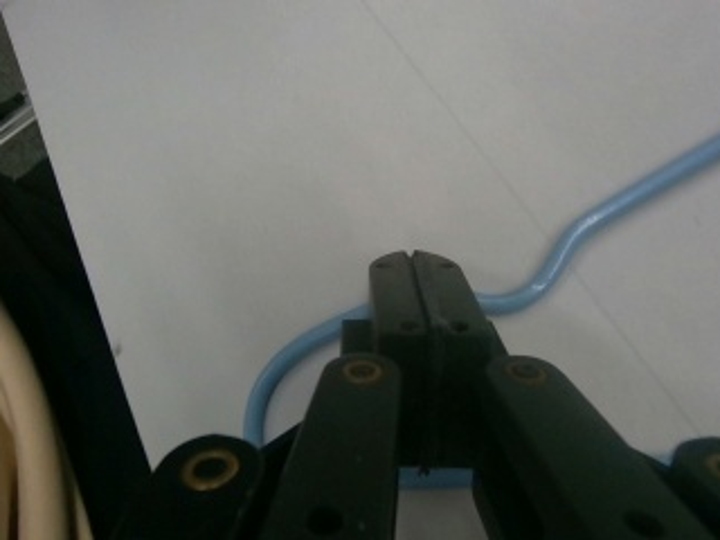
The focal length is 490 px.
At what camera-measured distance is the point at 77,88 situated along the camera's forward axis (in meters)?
0.16

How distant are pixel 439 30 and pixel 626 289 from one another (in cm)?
8.0

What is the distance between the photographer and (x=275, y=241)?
0.13m

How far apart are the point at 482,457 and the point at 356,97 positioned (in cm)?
9.6

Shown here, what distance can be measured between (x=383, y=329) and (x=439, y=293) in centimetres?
1.5

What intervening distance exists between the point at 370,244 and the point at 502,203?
32 millimetres

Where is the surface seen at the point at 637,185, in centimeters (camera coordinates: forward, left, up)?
(10.5, -6.0, 1.8)

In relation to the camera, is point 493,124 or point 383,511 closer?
point 383,511

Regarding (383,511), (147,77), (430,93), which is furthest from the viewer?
(147,77)

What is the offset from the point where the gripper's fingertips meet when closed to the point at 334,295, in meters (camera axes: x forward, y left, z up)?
(0.006, 0.016, 0.000)

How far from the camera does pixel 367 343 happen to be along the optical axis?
8.2 cm

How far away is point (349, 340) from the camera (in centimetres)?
8.3

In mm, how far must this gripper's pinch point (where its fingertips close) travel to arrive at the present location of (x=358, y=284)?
12

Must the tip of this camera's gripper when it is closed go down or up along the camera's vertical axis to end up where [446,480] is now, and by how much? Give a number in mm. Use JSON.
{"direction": "down", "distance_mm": 33}

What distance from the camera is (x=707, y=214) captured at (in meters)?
0.10

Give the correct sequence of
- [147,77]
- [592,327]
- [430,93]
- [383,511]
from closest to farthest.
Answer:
[383,511]
[592,327]
[430,93]
[147,77]

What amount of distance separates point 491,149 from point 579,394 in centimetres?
7.0

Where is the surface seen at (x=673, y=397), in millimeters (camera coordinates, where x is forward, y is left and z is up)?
(94, -61, -25)

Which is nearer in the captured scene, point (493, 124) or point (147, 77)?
point (493, 124)

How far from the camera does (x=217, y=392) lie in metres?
0.12

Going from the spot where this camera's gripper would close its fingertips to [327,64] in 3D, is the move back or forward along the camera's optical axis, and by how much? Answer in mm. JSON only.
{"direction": "forward", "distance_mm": 23}

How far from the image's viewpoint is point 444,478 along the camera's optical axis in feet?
0.30

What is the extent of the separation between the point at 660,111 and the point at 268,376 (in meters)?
0.11

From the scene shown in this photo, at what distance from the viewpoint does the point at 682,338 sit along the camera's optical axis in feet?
0.31

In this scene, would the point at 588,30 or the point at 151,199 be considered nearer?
the point at 588,30

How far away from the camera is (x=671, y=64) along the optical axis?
0.11 meters

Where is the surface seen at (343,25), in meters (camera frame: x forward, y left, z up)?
(0.137, 0.005, 0.069)
